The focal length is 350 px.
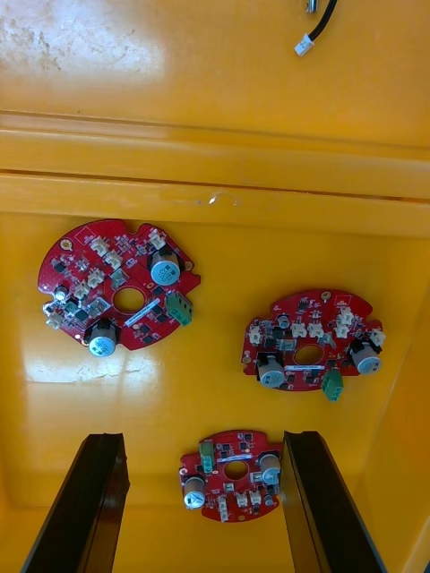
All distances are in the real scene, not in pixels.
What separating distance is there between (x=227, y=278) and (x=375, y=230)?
0.316ft

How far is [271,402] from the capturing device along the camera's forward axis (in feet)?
0.869

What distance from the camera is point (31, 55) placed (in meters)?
0.171

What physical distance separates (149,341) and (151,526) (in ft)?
0.586

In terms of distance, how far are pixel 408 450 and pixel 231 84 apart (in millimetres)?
268

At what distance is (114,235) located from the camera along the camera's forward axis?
0.195m

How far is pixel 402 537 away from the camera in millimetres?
252

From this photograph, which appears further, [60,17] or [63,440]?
[63,440]

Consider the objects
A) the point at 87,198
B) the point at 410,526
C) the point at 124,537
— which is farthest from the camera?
the point at 124,537

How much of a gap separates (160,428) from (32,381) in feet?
0.328

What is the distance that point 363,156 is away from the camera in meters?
0.136

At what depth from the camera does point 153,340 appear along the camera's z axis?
234mm

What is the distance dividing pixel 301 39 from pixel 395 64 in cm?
5.2

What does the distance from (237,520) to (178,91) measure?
1.066ft

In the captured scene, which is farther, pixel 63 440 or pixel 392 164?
pixel 63 440

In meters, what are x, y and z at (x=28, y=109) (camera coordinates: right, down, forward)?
(-0.092, -0.087, 0.180)

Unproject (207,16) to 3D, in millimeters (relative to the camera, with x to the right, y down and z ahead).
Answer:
(0, -127, 168)

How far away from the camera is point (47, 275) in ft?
0.662

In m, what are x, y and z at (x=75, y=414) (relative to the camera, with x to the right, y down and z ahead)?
(-0.097, 0.102, 0.260)

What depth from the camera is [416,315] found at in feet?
0.790

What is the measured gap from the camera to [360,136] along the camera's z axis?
19.4 cm

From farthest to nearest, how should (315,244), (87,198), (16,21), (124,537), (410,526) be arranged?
(124,537) > (410,526) > (315,244) > (16,21) > (87,198)
